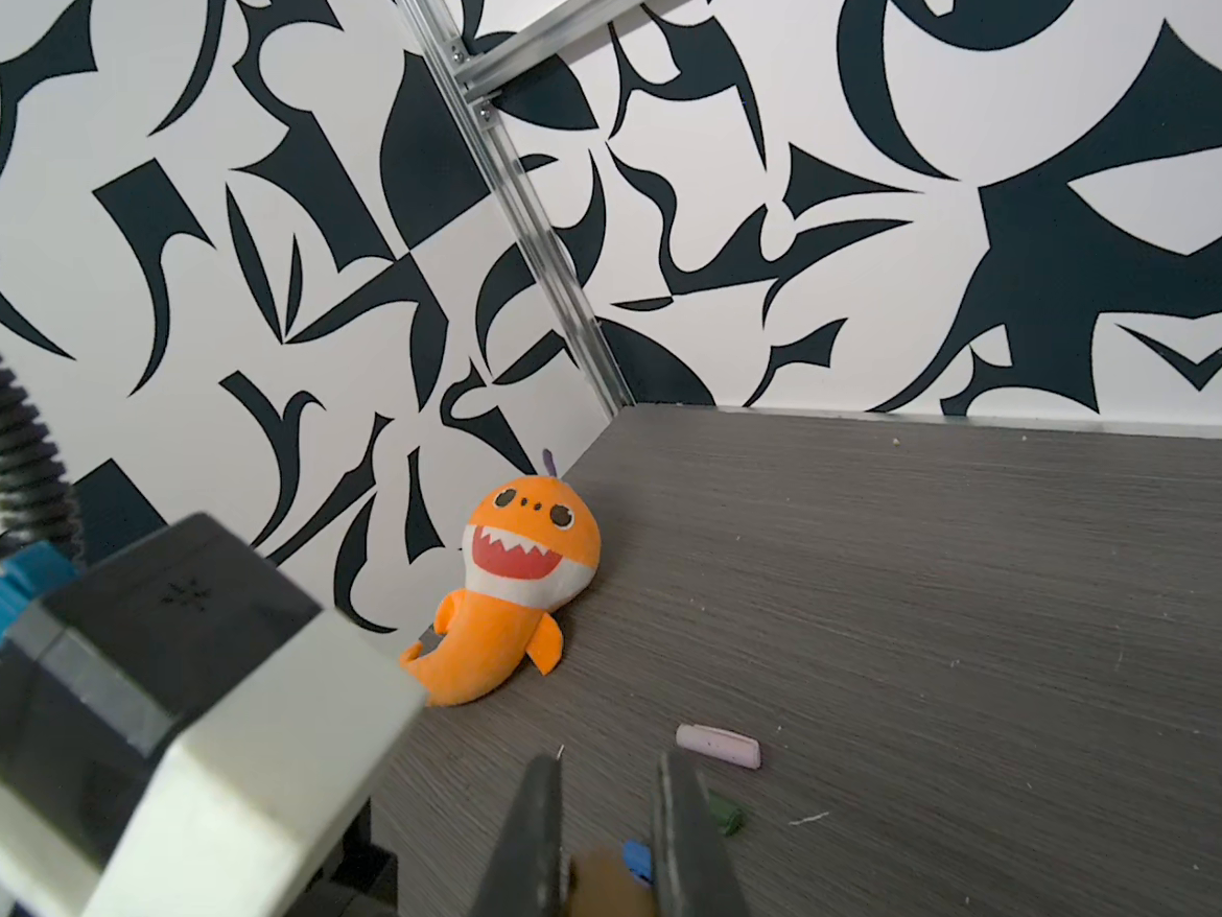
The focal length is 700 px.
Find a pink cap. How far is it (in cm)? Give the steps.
Location: (720, 745)
Edge pixels: (675, 731), (762, 756)
Apparent size = sqrt((762 - 675)^2 + (756 - 731)^2) = 91 px
Actual size ≈ 5.8 cm
Distance from the camera = focal length * actual size / apparent size = 700 * 5.8 / 91 = 44.6 cm
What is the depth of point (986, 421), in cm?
59.6
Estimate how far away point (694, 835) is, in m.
0.076
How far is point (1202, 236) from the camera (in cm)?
44.5
